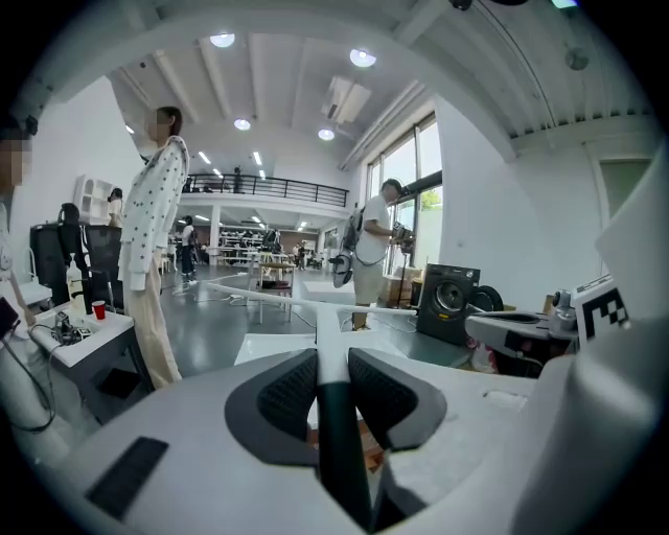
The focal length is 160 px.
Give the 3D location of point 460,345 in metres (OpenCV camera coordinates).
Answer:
(1.414, 0.844, 1.389)

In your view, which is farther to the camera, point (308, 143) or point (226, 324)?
point (308, 143)

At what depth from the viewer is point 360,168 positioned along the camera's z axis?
206.01 inches

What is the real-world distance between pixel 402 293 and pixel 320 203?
4.523m

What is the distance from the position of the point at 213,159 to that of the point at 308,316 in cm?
726.3

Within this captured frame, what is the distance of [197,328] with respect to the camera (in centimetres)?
127.8

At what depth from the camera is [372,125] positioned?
11.513 ft

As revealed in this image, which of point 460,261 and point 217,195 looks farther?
point 217,195

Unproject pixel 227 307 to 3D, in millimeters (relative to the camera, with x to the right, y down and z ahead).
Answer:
(-1435, 515, 1885)

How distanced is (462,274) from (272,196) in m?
5.771

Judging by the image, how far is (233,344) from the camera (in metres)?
1.187

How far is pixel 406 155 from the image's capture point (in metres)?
3.448

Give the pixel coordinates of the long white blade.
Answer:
[274,298]

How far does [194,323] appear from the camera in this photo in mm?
1358

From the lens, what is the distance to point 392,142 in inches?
149.19

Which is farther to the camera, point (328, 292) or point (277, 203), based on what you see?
point (277, 203)

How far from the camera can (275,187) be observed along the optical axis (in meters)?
5.334

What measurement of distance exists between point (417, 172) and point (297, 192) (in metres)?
4.184
